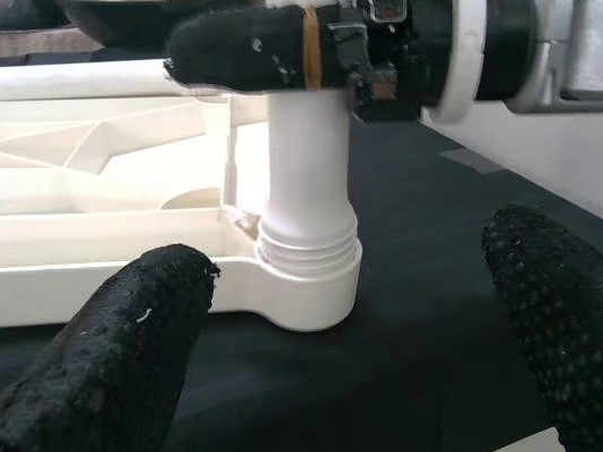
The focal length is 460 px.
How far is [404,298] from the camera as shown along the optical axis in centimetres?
25.1

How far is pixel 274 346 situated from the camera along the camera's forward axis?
9.09 inches

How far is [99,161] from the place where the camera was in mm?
366

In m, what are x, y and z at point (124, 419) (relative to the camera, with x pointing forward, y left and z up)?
(0.065, 0.024, -0.027)

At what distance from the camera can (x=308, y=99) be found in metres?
0.18

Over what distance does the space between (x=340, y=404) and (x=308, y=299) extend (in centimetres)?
5.3

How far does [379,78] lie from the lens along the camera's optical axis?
0.17 meters

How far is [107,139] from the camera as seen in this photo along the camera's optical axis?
386 mm

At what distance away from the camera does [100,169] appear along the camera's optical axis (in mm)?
363

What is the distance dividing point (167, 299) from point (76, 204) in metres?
0.24

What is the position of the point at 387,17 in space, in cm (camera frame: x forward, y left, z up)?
(16.0, -3.1, 7.4)

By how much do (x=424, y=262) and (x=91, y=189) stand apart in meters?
0.21

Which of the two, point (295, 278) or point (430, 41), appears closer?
point (430, 41)

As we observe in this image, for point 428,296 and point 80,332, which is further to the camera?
point 428,296

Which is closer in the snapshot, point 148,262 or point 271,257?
point 148,262

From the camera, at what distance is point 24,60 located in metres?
0.74

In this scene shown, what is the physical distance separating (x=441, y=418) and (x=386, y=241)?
0.11 m

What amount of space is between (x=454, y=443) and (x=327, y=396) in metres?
0.11

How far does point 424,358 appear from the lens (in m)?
0.24

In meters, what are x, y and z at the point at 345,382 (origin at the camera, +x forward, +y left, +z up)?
(0.222, -0.022, -0.075)

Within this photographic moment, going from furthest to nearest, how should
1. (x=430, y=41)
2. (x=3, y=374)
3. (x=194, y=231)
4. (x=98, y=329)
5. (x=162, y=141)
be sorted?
(x=162, y=141), (x=194, y=231), (x=3, y=374), (x=430, y=41), (x=98, y=329)

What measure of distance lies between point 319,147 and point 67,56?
74.6cm

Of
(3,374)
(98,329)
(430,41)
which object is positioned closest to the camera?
(98,329)
